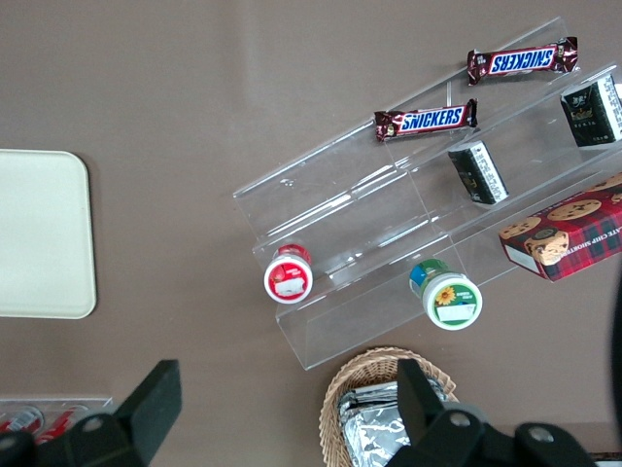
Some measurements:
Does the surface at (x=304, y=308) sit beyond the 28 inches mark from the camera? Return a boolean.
False
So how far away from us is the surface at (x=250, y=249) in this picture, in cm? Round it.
59 centimeters.
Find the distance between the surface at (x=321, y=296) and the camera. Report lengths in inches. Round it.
21 inches.
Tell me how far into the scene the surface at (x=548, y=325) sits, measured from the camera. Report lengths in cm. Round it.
61 centimeters.
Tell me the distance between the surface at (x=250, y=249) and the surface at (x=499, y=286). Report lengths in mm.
386 millimeters.
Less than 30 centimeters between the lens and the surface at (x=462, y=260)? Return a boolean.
False
